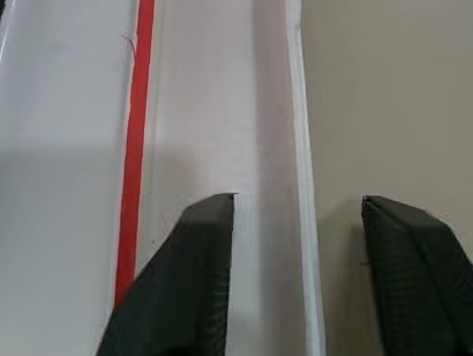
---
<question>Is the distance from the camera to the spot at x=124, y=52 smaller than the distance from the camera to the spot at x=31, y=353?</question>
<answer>No</answer>
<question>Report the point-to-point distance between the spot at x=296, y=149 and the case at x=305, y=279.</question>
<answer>1.2 inches</answer>
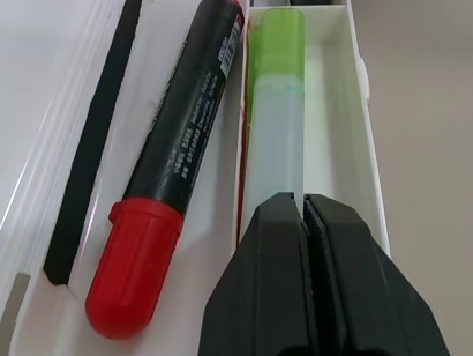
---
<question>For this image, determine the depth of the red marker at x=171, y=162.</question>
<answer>5.2 inches</answer>
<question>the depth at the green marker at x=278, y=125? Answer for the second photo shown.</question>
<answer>5.2 inches</answer>
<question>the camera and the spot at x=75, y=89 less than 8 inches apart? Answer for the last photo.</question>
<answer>Yes</answer>
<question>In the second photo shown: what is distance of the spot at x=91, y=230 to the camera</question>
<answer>5.3 inches</answer>
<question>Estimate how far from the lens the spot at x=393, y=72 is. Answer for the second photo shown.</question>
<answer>6.7 inches</answer>
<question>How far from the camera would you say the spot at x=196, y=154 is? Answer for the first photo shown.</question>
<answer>4.6 inches</answer>
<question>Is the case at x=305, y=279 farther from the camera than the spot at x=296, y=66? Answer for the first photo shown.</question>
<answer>No</answer>
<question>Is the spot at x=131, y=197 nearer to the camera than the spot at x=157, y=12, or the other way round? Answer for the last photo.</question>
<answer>The spot at x=131, y=197</answer>
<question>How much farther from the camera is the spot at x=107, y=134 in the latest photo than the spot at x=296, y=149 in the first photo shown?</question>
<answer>1.9 inches</answer>
